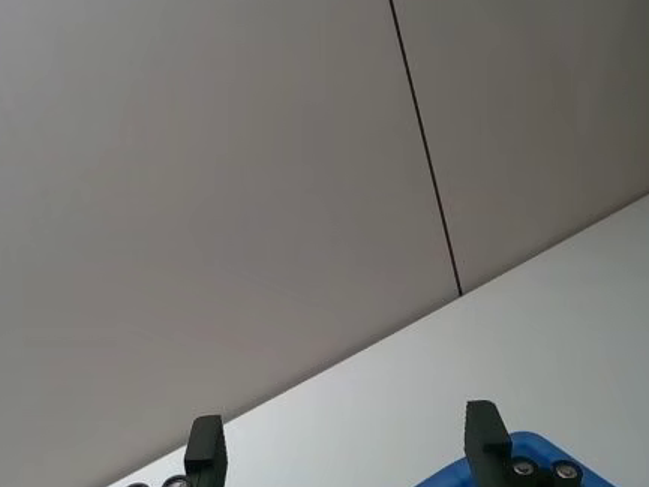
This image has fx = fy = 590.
> Please report the distance between the lens and the point at (469, 273). In cm, please. Digits only.
66.9
> Please report the distance between the lens and the point at (639, 44). In cm, please. Digits only.
73.1
> Please report the distance between the lens and the point at (294, 194). In cm, please. Digits only.
55.0
> Please report the distance between the lens and the point at (60, 228). In cm, please. Digits only.
45.9
> Please report the distance between the lens and the point at (305, 402). In cm, please. Digits only.
55.1
> Please report the distance between the lens and the point at (176, 370). In cm, please. Digits only.
52.5
> i need the depth for the point at (302, 384)
In cm, please. Digits only.
58.5
